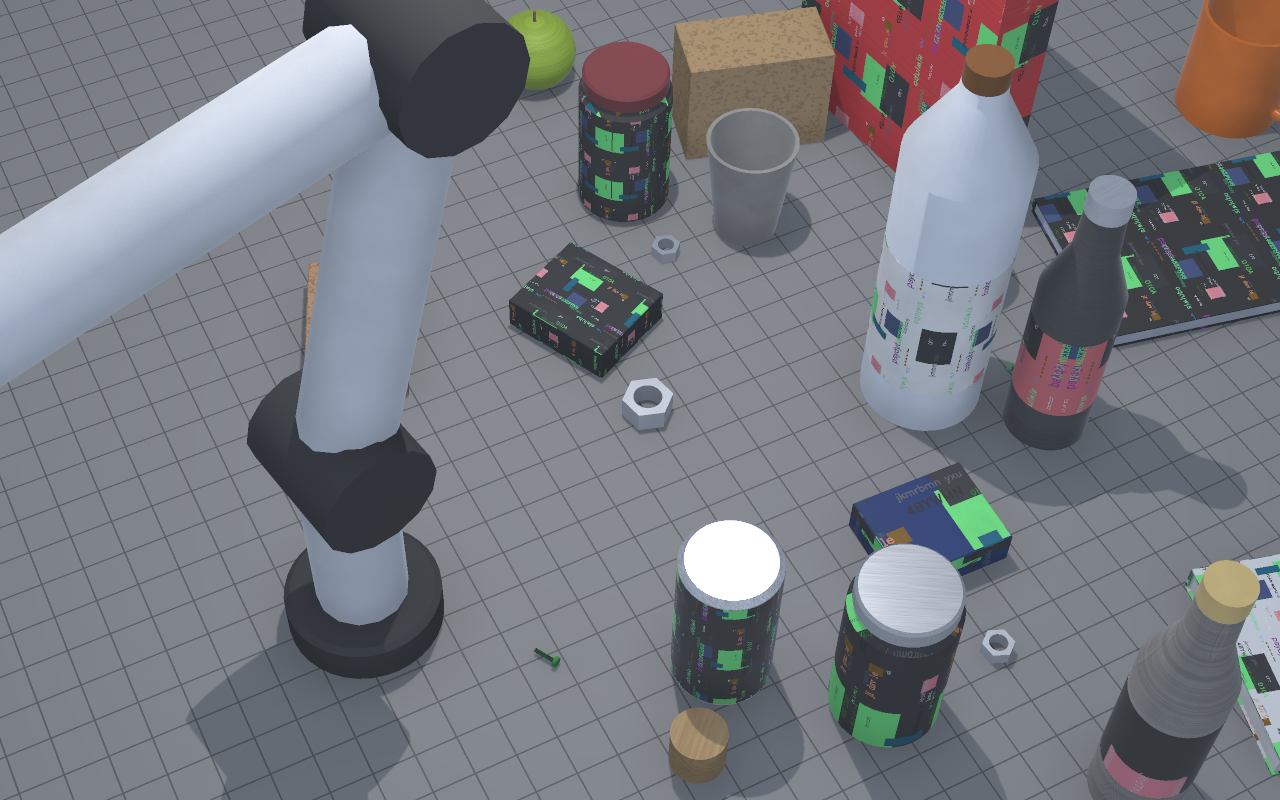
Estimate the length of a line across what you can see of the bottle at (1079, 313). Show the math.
Real size ≈ 5.8 cm
Endpoints: (1034, 298), (1119, 326)
Size in the image = √((1119 - 1034)² + (326 - 298)²) = 89 px
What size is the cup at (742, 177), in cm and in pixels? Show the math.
Real size ≈ 10.3 cm
Endpoints: (725, 239), (762, 109)
Size in the image = √((762 - 725)² + (239 - 109)²) = 135 px
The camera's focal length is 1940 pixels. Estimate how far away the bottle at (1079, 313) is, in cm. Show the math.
Depth = focal length × real size / size in the image = 1940 × 5.8 / 89 = 126.4 cm
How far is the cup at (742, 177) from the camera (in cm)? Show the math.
Depth = focal length × real size / size in the image = 1940 × 10.3 / 135 = 148.0 cm
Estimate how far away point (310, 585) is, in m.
1.252
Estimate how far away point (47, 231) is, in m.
0.891
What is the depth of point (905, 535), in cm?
129.6
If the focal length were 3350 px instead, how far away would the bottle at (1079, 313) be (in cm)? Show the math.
Depth = focal length × real size / size in the image = 3350 × 5.8 / 89 = 218.3 cm
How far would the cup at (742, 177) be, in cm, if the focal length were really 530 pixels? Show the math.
Depth = focal length × real size / size in the image = 530 × 10.3 / 135 = 40.4 cm
